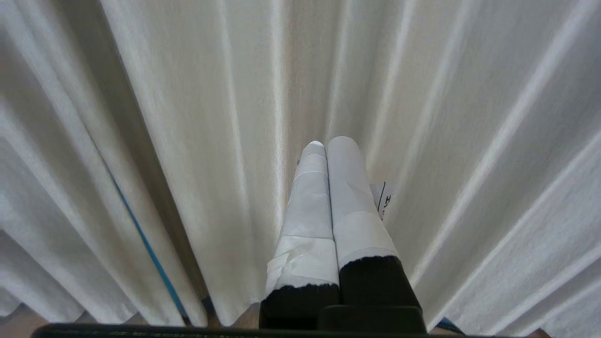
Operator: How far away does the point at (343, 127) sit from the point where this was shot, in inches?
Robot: 18.5
